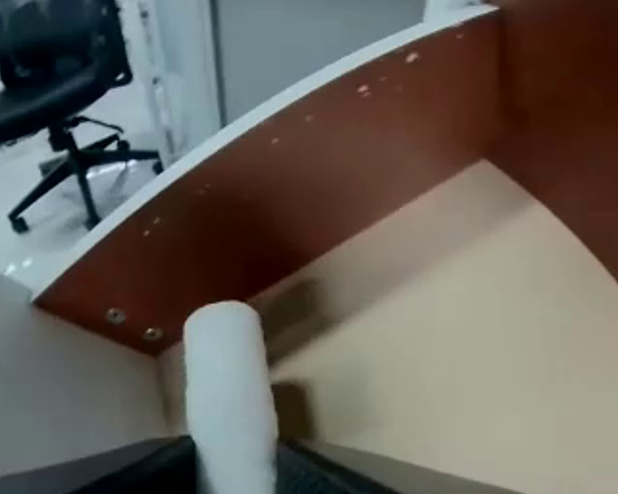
depth of the white cylinder located at x=226, y=398: 9.5 centimeters
farther item, the spot at pixel x=424, y=223 vs the spot at pixel x=58, y=379: the spot at pixel x=424, y=223
the spot at pixel x=418, y=47 vs the spot at pixel x=468, y=154 closest: the spot at pixel x=418, y=47
the spot at pixel x=432, y=110 camera range: 14.3 centimeters
the spot at pixel x=505, y=225 depth (from camera): 16.3 centimeters
camera range to the spot at pixel x=434, y=89: 13.5 centimeters
